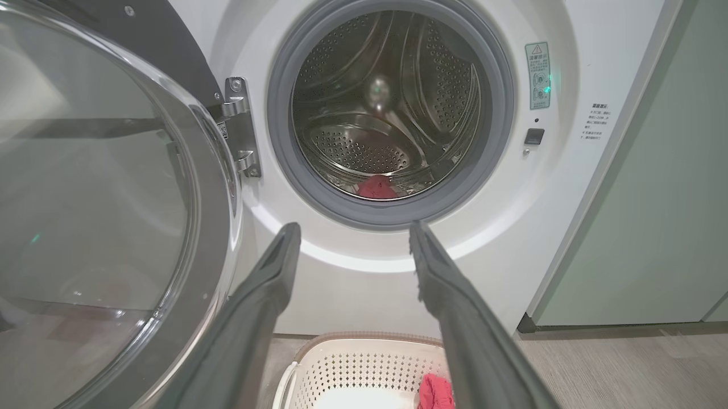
The estimated depth of the surface at x=357, y=316 from the camera is 57.5 centimetres.
The estimated depth of the pale warning sticker at x=537, y=75 from the camera is 34.5 centimetres.
The estimated depth of the surface at x=555, y=374 from the camera is 57.8 centimetres.
The estimated depth of the surface at x=562, y=345 from the camera is 63.5 centimetres.
The estimated depth of the surface at x=404, y=268 from the camera is 50.7 centimetres.
